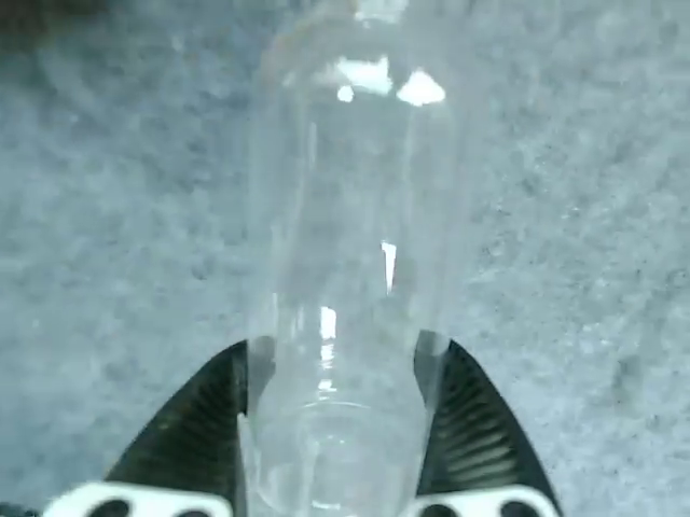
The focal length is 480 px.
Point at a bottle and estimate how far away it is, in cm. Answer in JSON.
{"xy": [364, 117], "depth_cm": 14.5}
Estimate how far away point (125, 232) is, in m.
0.16
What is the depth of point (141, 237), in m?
0.17
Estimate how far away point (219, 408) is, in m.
0.10
